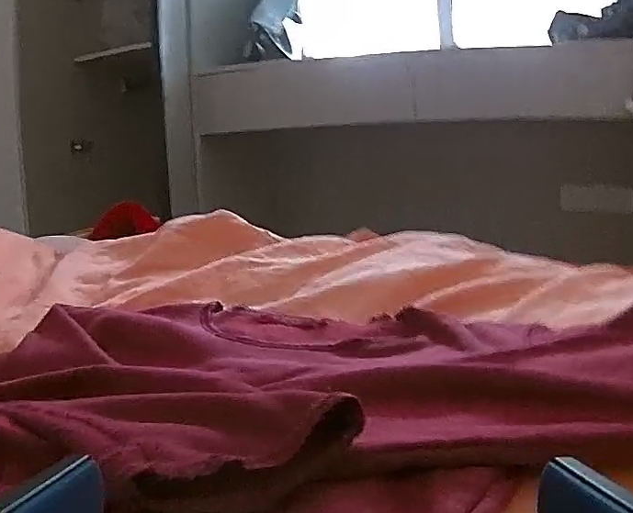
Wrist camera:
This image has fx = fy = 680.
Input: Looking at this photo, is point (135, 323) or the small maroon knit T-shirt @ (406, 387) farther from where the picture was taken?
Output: Point (135, 323)
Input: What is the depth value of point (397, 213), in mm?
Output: 2405 millimetres
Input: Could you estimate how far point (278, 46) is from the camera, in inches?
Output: 84.4 inches
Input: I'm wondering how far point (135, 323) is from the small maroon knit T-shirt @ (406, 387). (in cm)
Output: 29.4 centimetres
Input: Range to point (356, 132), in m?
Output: 2.399 metres
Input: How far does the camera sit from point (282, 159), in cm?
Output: 252.4 centimetres
